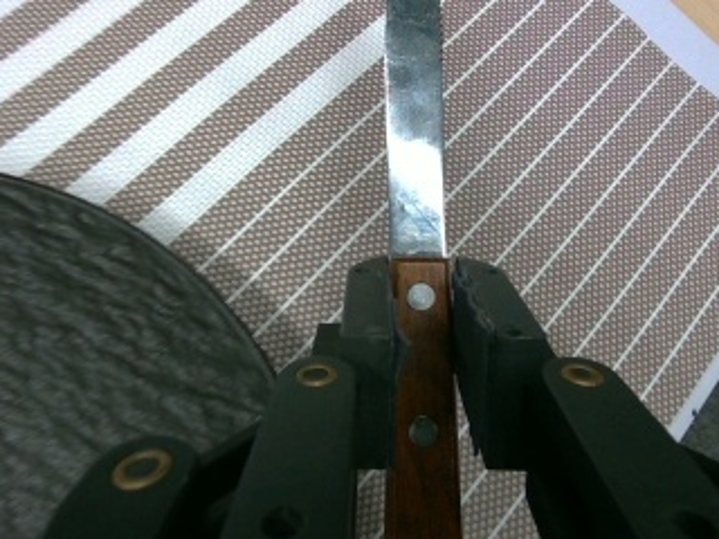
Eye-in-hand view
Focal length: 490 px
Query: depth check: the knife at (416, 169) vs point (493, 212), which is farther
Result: Point (493, 212) is more distant.
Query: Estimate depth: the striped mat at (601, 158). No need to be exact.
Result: Close to 17cm.
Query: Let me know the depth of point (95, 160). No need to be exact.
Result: 15cm.
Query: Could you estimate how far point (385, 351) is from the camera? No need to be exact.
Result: It's about 7cm away.
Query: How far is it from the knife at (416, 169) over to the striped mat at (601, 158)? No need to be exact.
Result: Best guess: 11cm.
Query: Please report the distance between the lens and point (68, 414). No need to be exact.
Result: Its depth is about 12cm.
